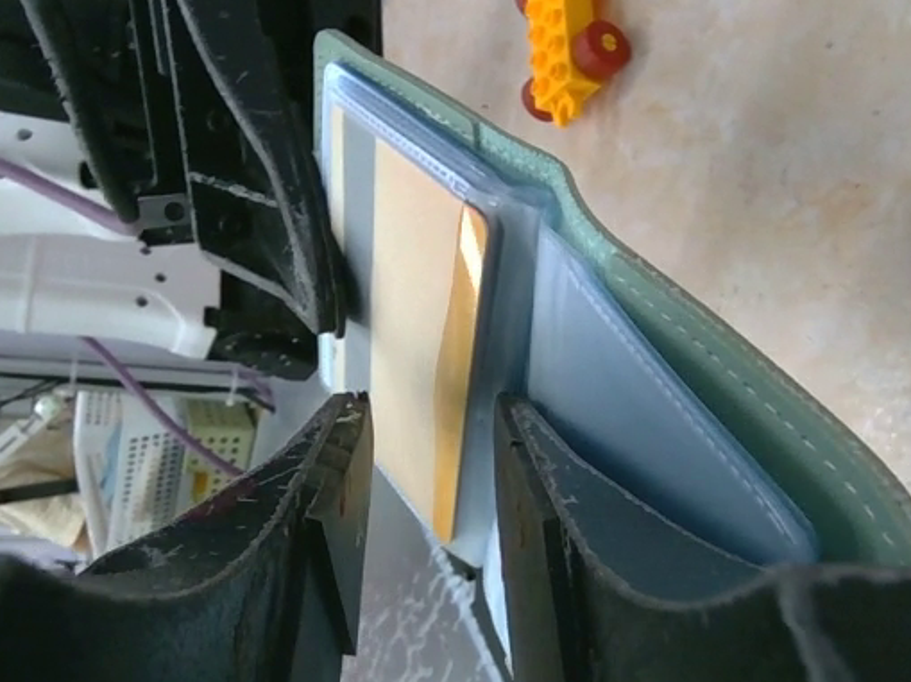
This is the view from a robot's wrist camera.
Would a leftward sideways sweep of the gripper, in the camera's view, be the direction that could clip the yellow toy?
no
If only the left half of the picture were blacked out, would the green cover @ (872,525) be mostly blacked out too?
no
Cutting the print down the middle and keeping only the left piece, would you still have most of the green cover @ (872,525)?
no
